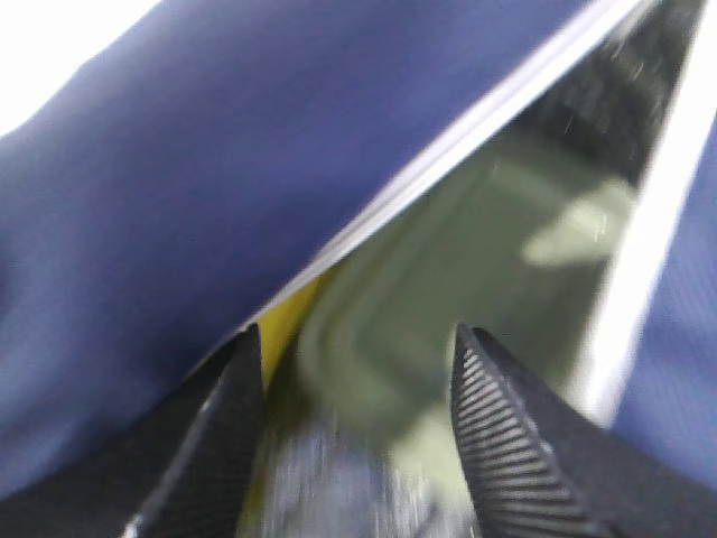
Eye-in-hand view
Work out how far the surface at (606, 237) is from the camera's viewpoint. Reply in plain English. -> The surface at (606, 237) lies at roughly 0.252 m from the camera.
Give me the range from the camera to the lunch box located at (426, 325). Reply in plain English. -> The depth of the lunch box located at (426, 325) is 0.252 m.
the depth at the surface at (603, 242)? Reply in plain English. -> The distance from the camera to the surface at (603, 242) is 0.252 m.
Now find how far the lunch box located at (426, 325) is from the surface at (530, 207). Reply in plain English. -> The Euclidean distance from the surface at (530, 207) to the lunch box located at (426, 325) measures 0.077 m.
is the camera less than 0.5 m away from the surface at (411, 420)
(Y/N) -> Y.
